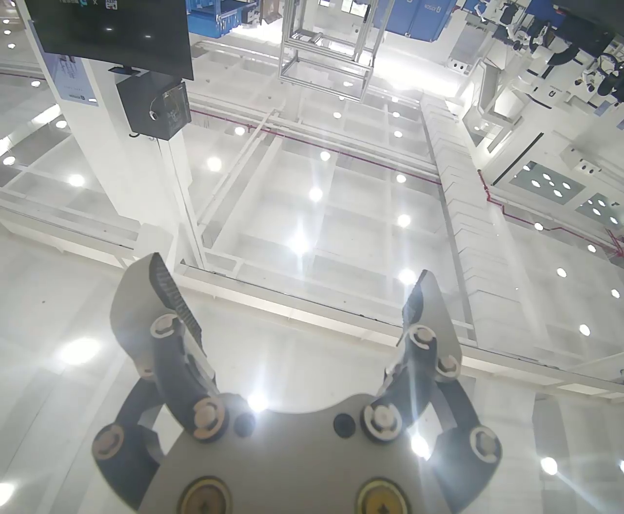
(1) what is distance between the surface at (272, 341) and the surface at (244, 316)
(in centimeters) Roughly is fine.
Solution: 47 cm.
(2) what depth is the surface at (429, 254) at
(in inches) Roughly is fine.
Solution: 148 in.
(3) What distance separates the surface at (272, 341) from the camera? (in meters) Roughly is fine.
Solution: 2.82 m.
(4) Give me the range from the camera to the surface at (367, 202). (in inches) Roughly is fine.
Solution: 161 in.
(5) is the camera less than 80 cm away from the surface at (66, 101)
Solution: No.
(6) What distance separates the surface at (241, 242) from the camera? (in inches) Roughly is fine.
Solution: 131 in.
